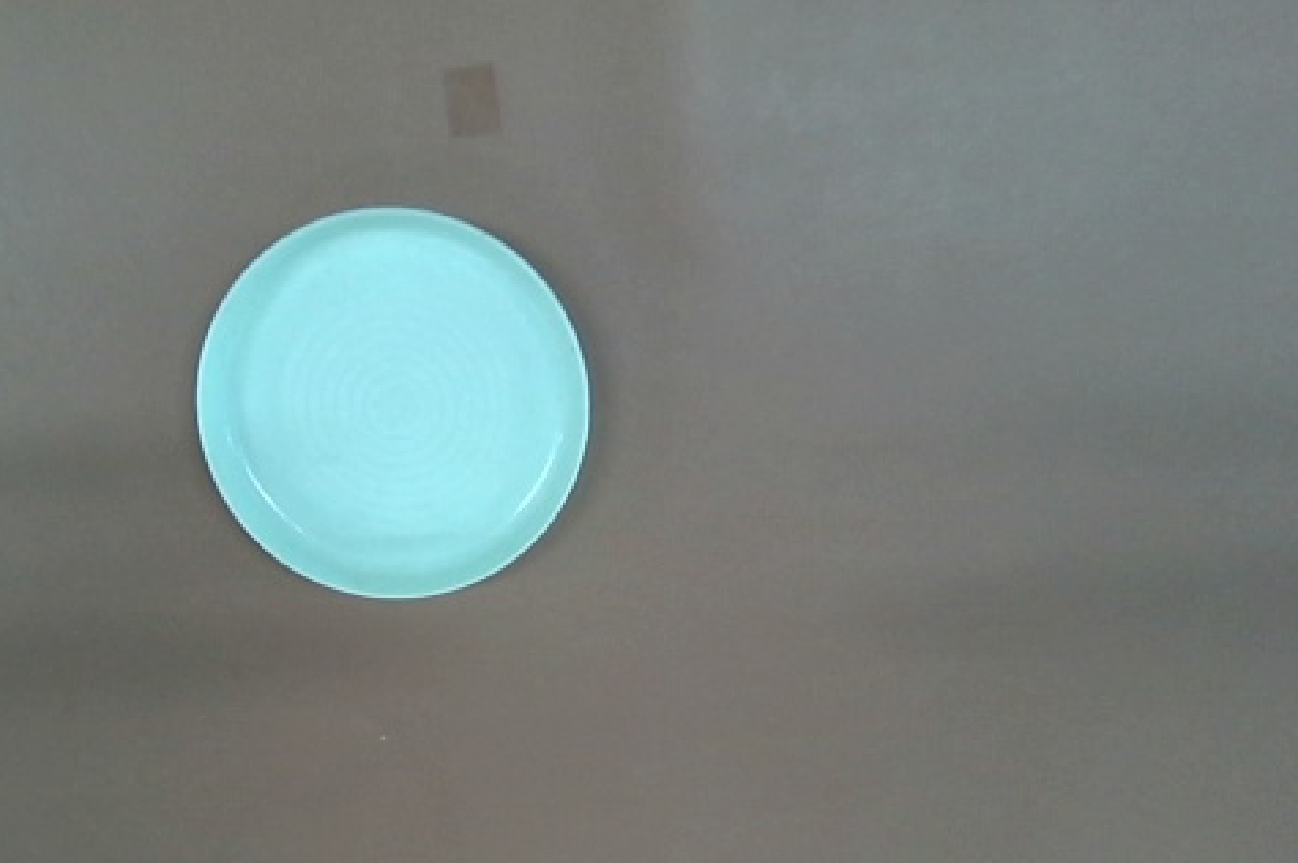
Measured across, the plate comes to 18.8 cm.
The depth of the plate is 51.5 cm.
